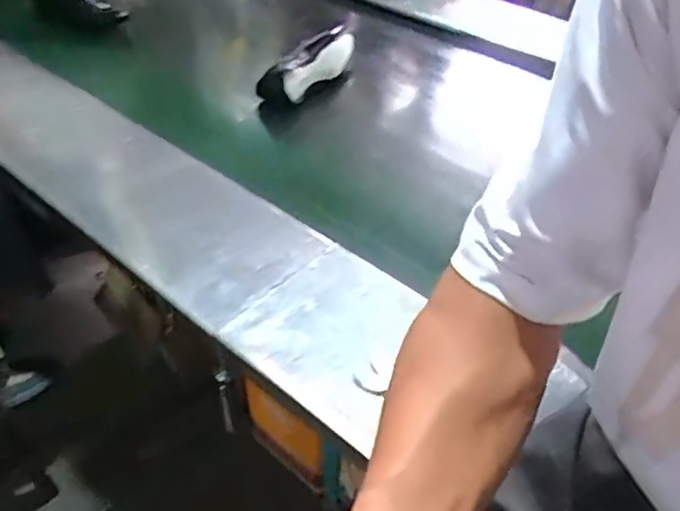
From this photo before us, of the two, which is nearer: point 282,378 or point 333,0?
point 282,378

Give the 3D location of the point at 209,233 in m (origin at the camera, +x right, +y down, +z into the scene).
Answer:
(-0.199, -0.033, 0.925)

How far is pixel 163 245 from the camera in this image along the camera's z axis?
0.881 m

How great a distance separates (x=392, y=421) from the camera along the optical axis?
331 millimetres

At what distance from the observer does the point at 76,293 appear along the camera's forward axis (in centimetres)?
149.2

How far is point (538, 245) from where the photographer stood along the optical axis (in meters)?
0.329

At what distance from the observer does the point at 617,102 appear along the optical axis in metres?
0.276

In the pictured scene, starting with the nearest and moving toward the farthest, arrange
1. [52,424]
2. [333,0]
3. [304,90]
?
[304,90] → [52,424] → [333,0]

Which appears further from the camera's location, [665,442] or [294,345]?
[294,345]

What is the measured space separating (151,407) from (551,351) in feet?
4.596

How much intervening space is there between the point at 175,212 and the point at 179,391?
81.7cm

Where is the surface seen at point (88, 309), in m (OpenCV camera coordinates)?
(-0.626, 0.135, 1.506)

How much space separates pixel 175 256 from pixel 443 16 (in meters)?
1.231

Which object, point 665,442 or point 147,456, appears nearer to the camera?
point 665,442

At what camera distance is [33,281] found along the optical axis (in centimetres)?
128.4

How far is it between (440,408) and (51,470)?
1330 mm

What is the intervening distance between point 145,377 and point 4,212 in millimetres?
635

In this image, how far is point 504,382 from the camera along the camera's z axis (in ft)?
1.113

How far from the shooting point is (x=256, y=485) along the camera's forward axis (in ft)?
4.498

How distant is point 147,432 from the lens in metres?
1.536

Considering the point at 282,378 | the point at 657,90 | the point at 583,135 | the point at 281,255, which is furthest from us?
the point at 281,255

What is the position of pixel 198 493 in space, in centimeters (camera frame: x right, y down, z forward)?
(-31.6, 53.4, 135.6)

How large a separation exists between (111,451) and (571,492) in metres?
1.276
